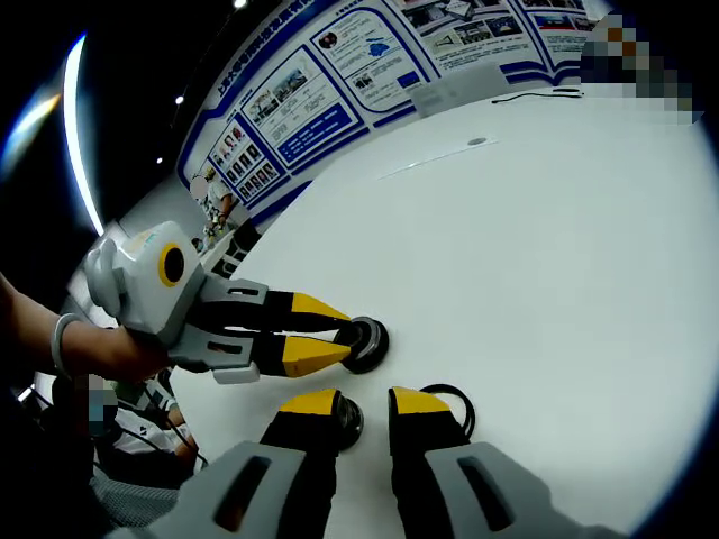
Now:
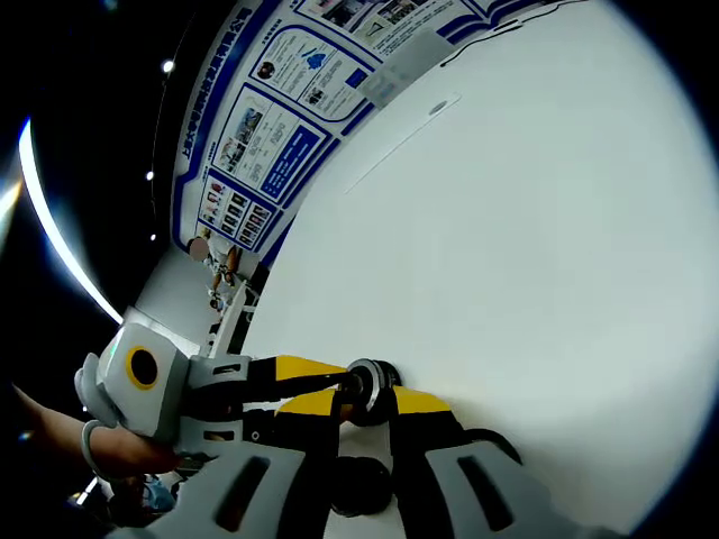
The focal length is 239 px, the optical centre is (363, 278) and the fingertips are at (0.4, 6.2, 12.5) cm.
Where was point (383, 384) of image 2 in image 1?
[378, 342]
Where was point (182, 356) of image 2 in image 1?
[201, 269]
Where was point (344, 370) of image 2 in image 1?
[349, 319]
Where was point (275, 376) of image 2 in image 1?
[291, 308]
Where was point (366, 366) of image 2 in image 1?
[369, 323]
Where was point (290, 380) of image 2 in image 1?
[303, 313]
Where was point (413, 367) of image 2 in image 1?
[403, 339]
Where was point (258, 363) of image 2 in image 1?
[276, 293]
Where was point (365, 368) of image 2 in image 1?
[367, 324]
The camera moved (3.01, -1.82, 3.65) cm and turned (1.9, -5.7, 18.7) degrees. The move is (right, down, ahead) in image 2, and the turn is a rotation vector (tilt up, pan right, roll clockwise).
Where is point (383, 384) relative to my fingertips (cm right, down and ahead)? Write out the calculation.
In image 1: (378, 342)
Lens distortion: too large to triangulate
Estimated depth ≈ 12.6 cm
Right of the camera ≈ 1.1 cm
Down from the camera ≈ 6.1 cm
Offset = (right, down, depth) - fingertips = (1.1, 6.1, 12.6) - (0.4, 6.2, 12.5) = (0.7, -0.1, 0.1) cm
If I closed now, would that point be between the fingertips? yes
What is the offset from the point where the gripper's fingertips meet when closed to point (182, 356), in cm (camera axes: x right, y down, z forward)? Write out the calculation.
In image 1: (201, 269)
Lens distortion: too large to triangulate
Estimated depth ≈ 13.8 cm
Right of the camera ≈ -14.0 cm
Down from the camera ≈ 6.1 cm
Offset = (right, down, depth) - fingertips = (-14.0, 6.1, 13.8) - (0.4, 6.2, 12.5) = (-14.4, -0.1, 1.3) cm
If I closed now, would that point be between the fingertips? no
